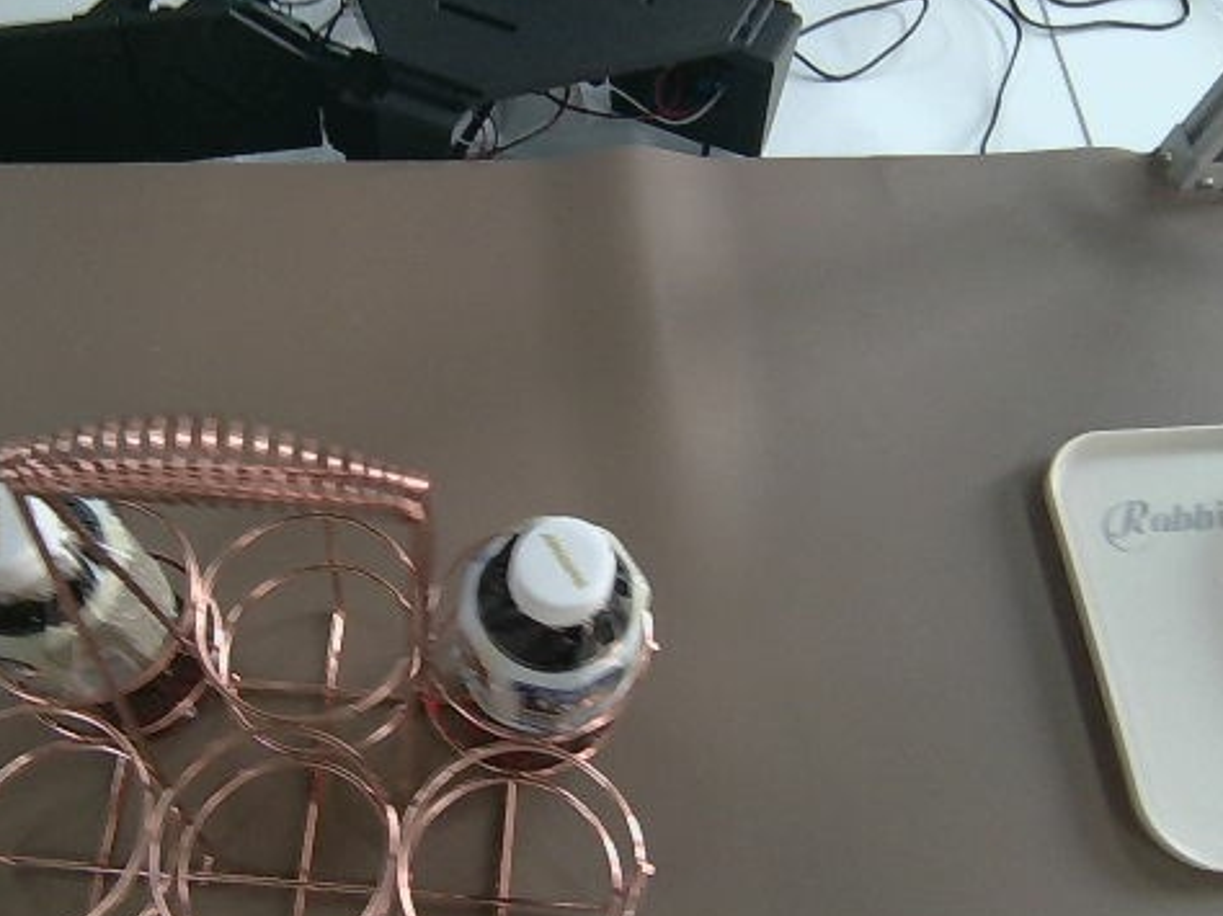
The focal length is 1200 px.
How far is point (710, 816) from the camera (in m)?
0.505
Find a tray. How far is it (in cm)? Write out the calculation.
Location: (1162, 514)
Endpoints: (1161, 429), (1161, 845)
Size in pixels = 845 - 429 = 416 px
Real size ≈ 19.3 cm
Distance = focal length * real size / size in pixels = 1200 * 19.3 / 416 = 55.7 cm
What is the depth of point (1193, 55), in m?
0.810
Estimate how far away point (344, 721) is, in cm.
51.7
